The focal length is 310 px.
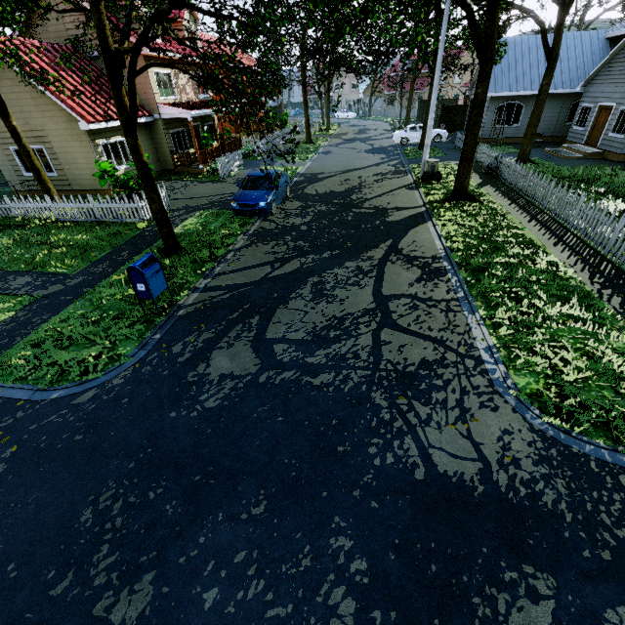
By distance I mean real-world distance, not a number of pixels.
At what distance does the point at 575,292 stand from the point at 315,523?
748cm

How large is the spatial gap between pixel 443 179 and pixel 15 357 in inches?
736

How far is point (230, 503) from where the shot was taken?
396 cm

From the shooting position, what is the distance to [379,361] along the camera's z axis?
19.4 feet

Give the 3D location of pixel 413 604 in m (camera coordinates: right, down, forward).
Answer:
(1.01, 2.91, 3.11)

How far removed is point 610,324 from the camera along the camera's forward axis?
641cm

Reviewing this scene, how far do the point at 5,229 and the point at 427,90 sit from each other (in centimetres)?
6671

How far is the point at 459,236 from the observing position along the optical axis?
10.5 m

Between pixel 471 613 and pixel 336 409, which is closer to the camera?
pixel 471 613

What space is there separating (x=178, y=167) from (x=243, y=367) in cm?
1944

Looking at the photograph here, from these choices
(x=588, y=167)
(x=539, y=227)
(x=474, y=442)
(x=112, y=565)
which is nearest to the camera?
(x=112, y=565)

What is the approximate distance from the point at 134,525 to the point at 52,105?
18.8 meters

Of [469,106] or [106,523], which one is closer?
[106,523]

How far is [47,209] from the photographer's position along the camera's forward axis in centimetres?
1298

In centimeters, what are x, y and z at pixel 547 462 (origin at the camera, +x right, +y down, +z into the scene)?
(316, 202, 420)

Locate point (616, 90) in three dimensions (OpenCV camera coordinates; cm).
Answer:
(1714, -1252, 1761)

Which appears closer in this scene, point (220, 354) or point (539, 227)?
point (220, 354)

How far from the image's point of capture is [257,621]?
3062 mm

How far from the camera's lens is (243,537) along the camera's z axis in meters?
3.65

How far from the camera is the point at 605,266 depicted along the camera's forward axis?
8.31 meters

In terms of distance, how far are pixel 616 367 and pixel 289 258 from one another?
7889mm

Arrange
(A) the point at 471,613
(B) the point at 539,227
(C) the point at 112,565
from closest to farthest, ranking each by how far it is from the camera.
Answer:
(A) the point at 471,613
(C) the point at 112,565
(B) the point at 539,227

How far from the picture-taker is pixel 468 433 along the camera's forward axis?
181 inches
